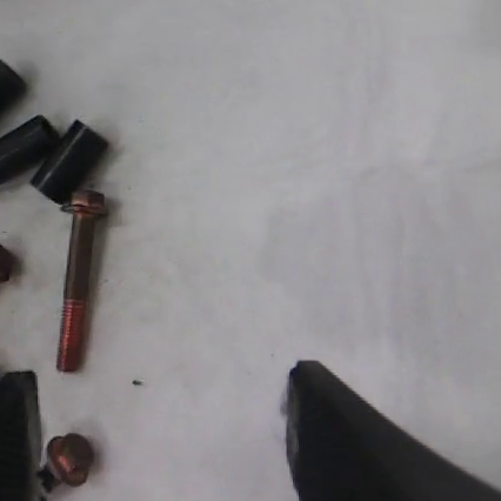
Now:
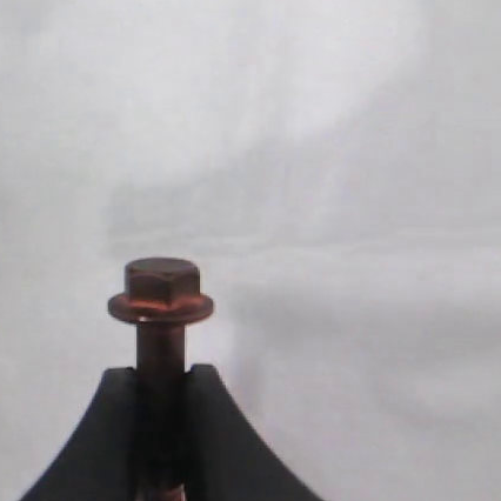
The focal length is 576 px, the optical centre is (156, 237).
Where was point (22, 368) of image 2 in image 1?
[183, 273]
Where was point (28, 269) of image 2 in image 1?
[192, 197]
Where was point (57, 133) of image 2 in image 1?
[220, 94]
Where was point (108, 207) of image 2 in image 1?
[258, 147]
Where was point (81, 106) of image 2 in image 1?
[240, 73]
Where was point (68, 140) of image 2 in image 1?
[229, 99]
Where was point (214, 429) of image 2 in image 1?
on the gripper
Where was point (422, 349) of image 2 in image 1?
out of view
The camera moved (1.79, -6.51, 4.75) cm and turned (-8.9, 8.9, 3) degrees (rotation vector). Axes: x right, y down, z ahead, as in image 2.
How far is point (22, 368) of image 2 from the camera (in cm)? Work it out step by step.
Match in image 1: (183, 273)
Lens distortion: small
Without the rotation = (183, 273) rotated by (8.9, -8.9, -3) degrees = (93, 184)
Parallax in y = 184 − 368 = -184 px
Pixels from centre = 184 − 237 = -53 px
Depth = (focal length × move down − pixels from centre × move ahead) ÷ parallax = (576 × (-6.51) − (-53) × 4.75) ÷ (-184) = (-3749.76 − (-251.75)) ÷ (-184) = -3498.01 ÷ (-184) = 19.0 cm
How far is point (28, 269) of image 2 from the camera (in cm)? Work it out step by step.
Match in image 1: (192, 197)
Lens distortion: small
Without the rotation = (192, 197) rotated by (8.9, -8.9, -3) degrees = (97, 105)
Parallax in y = 105 − 269 = -164 px
Pixels from centre = 105 − 237 = -132 px
Depth = (focal length × move down − pixels from centre × move ahead) ÷ parallax = (576 × (-6.51) − (-132) × 4.75) ÷ (-164) = (-3749.76 − (-627)) ÷ (-164) = -3122.76 ÷ (-164) = 19.0 cm
